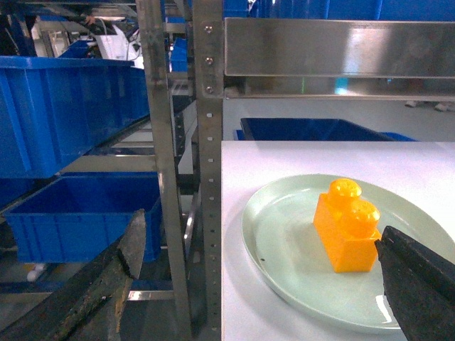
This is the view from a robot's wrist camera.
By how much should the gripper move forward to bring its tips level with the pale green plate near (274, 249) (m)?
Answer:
~0.113 m.
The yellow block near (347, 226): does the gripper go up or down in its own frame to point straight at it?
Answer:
Down.
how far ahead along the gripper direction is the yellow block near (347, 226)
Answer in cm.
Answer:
~9.4 cm.
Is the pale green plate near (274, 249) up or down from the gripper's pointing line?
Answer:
Down.
